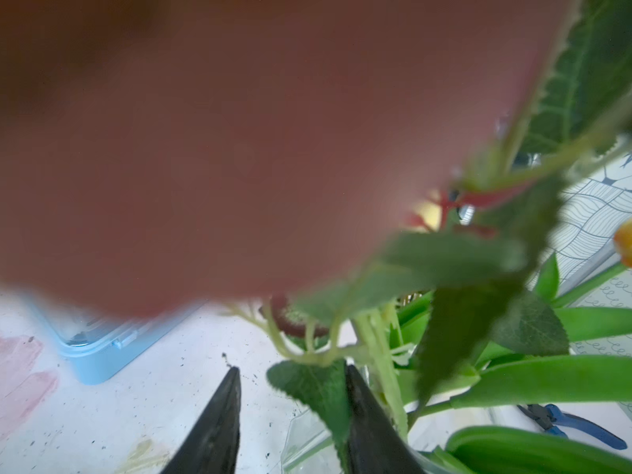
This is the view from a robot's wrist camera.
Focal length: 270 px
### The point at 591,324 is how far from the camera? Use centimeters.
15.8 cm.

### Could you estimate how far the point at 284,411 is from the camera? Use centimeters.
30.0 cm.

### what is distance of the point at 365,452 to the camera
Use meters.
0.068 m.

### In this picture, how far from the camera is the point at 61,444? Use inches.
8.4 in.

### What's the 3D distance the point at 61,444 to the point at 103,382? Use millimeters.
51 mm.

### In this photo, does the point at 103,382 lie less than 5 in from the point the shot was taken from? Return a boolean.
False

